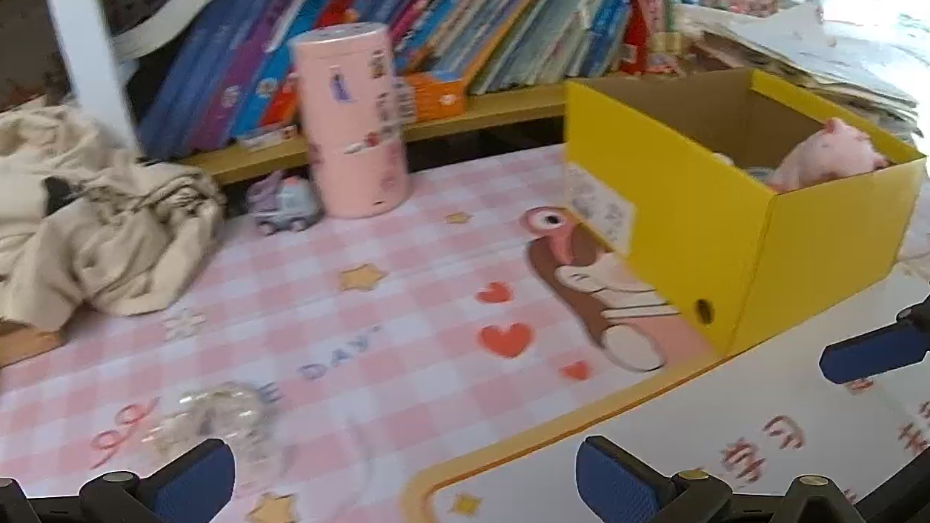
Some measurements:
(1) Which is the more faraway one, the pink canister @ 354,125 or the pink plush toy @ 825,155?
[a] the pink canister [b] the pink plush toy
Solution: a
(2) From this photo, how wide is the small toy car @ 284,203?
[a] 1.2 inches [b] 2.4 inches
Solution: b
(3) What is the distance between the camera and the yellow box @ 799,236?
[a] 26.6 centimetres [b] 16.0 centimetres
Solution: a
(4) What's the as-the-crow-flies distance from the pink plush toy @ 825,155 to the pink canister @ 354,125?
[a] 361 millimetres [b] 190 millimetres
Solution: a
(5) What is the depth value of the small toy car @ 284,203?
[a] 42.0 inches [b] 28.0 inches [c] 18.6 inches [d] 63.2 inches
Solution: c
